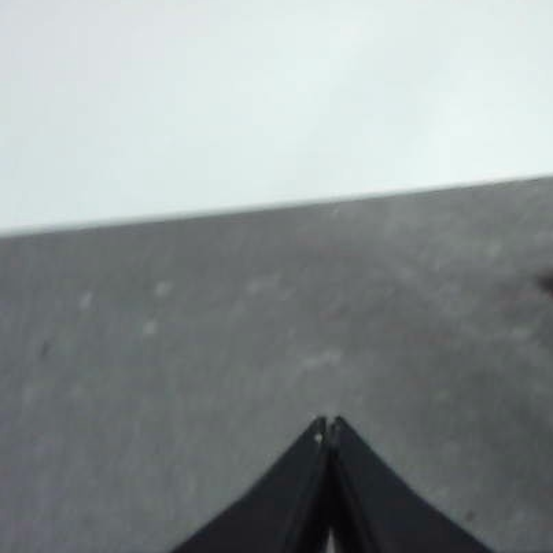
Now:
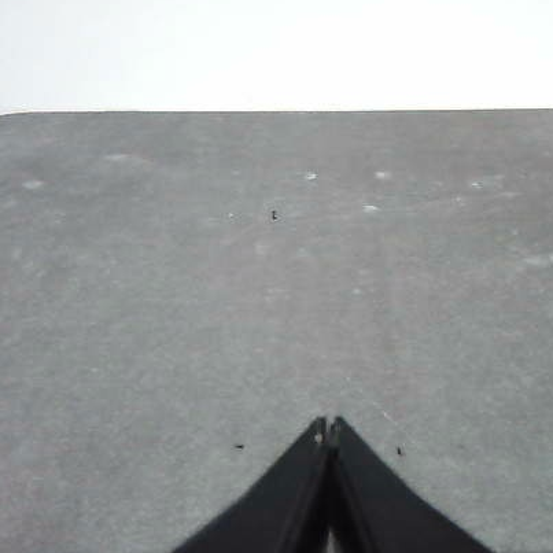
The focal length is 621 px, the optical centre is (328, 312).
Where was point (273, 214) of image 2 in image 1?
[44, 350]
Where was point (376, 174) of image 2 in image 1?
[156, 288]
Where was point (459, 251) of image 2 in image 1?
[240, 363]
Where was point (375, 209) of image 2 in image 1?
[155, 328]
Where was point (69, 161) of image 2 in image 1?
out of view
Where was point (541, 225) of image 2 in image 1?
[315, 323]
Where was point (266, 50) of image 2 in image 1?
[26, 169]
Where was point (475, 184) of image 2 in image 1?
[254, 287]
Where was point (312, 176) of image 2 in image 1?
[86, 299]
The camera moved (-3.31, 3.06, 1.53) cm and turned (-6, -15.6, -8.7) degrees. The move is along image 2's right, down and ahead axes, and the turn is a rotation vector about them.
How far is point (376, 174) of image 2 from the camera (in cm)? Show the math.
Same point in image 1: (156, 288)
Lens distortion: small
With the camera's turn undone = (156, 288) rotated by (6, 15.6, 8.7) degrees = (338, 212)
Shift in x = 338 - 376 = -38 px
Pixels from centre = 338 - 328 = 10 px
Depth = (focal length * move right - pixels from centre * move ahead) / shift = (621 * (-3.31) - 10 * 1.53) / (-38) = (-2055.51 - 15.3) / (-38) = -2070.81 / (-38) = 54.5 cm
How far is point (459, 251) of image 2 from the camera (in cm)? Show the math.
Same point in image 1: (240, 363)
Lens distortion: small
With the camera's turn undone = (240, 363) rotated by (6, 15.6, 8.7) degrees = (408, 297)
Shift in x = 408 - 459 = -51 px
Pixels from centre = 408 - 328 = 80 px
Depth = (focal length * move right - pixels from centre * move ahead) / shift = (621 * (-3.31) - 80 * 1.53) / (-51) = (-2055.51 - 122.4) / (-51) = -2177.91 / (-51) = 42.7 cm
